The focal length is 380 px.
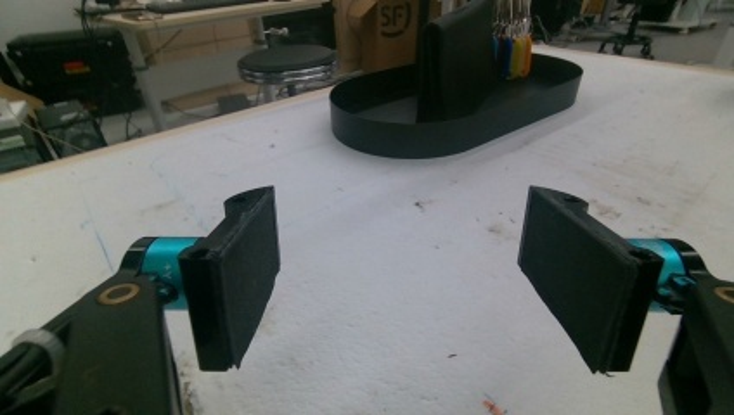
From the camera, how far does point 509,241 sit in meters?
0.216

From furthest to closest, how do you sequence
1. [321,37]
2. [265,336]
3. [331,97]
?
[321,37]
[331,97]
[265,336]

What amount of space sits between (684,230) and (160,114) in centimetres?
181.8

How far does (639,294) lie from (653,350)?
117mm

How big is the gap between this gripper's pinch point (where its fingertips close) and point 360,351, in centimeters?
7.3

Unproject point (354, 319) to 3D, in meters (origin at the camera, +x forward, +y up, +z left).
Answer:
(0.175, -0.052, 0.006)

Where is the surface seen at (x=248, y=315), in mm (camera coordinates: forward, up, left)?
(82, -24, 26)

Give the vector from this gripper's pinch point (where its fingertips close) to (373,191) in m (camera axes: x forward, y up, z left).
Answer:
(0.154, 0.019, 0.005)

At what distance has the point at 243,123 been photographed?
15.18 inches

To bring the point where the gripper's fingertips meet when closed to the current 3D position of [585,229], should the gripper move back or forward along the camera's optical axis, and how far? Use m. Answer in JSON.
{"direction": "back", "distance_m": 0.032}

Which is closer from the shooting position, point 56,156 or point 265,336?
point 265,336

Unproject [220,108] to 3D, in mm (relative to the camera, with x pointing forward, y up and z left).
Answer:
(2196, 584, 858)

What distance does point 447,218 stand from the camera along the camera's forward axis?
0.237 m

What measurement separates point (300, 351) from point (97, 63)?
261.0cm

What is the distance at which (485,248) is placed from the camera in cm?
21.2

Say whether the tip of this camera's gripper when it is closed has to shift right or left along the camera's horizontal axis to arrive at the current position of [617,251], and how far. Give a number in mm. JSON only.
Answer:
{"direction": "right", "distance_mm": 39}

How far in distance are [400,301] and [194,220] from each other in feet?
0.491

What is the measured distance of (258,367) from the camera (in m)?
0.156

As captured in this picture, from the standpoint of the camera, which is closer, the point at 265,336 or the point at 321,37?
the point at 265,336

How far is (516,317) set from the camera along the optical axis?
0.172m

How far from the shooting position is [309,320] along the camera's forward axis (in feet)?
0.575

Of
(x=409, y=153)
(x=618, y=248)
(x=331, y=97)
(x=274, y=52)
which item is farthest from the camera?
(x=274, y=52)

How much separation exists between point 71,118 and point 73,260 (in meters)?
1.494

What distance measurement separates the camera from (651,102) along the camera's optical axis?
1.283ft

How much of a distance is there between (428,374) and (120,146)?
0.357 metres

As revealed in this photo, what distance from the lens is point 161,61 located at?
1.743 metres

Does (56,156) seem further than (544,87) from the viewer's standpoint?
Yes
